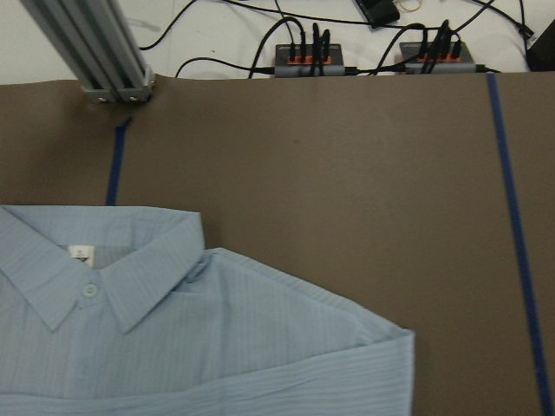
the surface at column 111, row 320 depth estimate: 0.40 meters
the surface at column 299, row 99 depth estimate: 0.46 meters
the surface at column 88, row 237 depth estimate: 0.42 meters
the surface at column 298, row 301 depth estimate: 0.40 meters
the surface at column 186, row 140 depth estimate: 0.45 meters
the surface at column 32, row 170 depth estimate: 0.45 meters
